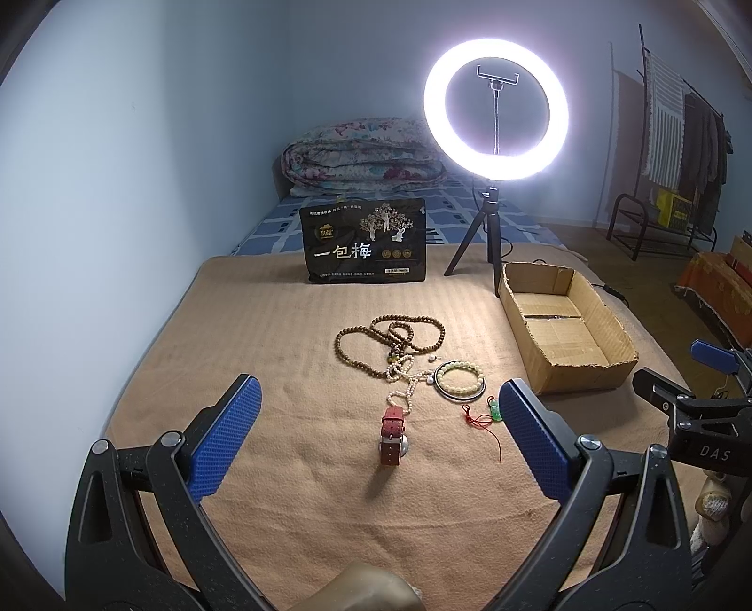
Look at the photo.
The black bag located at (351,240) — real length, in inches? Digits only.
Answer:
9.2
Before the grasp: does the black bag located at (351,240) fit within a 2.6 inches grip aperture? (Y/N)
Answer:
N
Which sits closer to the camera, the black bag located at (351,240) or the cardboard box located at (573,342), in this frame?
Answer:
cardboard box
